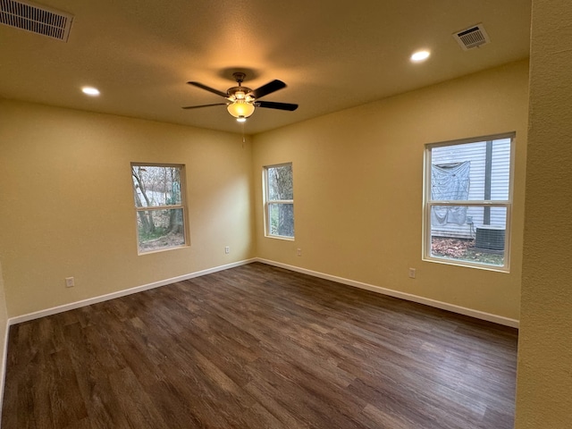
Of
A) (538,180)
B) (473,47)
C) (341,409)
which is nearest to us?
(538,180)

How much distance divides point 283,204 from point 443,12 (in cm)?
377

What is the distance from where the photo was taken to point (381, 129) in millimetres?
3600

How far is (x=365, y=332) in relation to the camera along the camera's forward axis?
9.20ft

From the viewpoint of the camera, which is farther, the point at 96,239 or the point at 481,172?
the point at 96,239

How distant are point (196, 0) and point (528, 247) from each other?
6.95 feet

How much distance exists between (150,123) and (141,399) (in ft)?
12.2

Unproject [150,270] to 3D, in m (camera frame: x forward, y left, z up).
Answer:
(4.29, 2.18, -0.90)

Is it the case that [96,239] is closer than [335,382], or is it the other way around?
[335,382]

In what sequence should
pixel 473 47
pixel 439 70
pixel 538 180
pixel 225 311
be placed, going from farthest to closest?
1. pixel 225 311
2. pixel 439 70
3. pixel 473 47
4. pixel 538 180

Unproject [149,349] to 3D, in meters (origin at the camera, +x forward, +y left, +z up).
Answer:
(2.61, 1.33, -1.32)

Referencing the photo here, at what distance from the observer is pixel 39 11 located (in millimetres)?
1734

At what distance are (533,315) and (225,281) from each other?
4.25 meters

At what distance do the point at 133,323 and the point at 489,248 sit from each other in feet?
13.6

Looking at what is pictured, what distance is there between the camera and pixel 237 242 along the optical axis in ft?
17.8

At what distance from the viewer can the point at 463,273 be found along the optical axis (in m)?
3.08

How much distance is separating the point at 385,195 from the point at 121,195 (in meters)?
3.81

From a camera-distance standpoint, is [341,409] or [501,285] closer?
[341,409]

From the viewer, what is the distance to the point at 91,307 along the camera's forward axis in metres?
3.66

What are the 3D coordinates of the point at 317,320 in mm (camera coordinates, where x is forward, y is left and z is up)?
(3086, -367, -1225)

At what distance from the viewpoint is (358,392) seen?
77.7 inches

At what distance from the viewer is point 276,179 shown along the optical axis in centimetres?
537

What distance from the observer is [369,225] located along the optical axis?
151 inches
